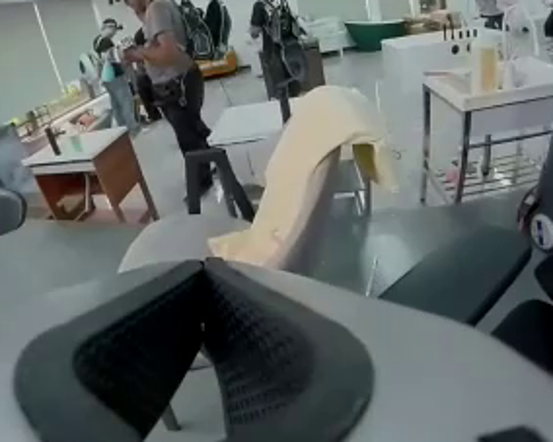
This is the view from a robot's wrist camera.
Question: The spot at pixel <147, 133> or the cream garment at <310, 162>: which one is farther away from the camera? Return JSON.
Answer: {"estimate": "spot at pixel <147, 133>"}

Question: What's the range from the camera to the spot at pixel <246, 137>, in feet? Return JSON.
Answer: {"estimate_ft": 3.8}

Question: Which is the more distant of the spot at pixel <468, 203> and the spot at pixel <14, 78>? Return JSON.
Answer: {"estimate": "spot at pixel <14, 78>"}

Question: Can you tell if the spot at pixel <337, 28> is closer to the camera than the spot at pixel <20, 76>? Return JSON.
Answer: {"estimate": false}

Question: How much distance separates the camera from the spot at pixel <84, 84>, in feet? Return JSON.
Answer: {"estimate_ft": 13.7}

